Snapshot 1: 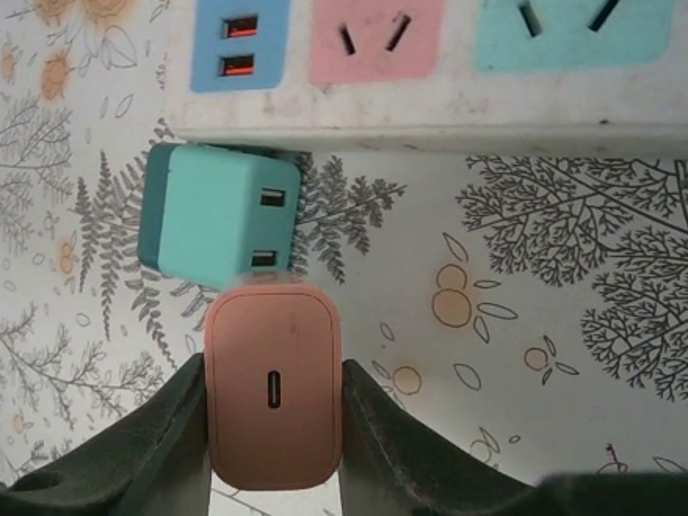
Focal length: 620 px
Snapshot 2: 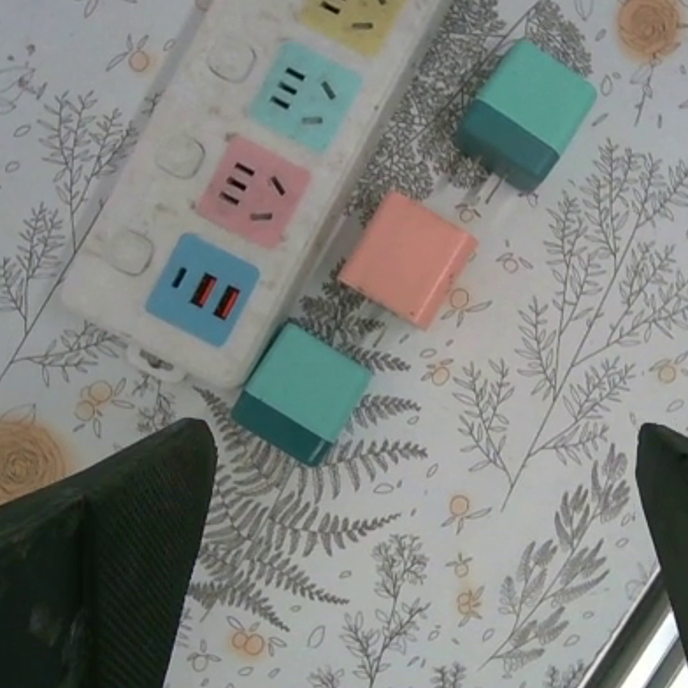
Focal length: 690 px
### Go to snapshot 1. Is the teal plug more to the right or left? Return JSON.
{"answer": "left"}

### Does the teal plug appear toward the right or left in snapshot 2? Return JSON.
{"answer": "right"}

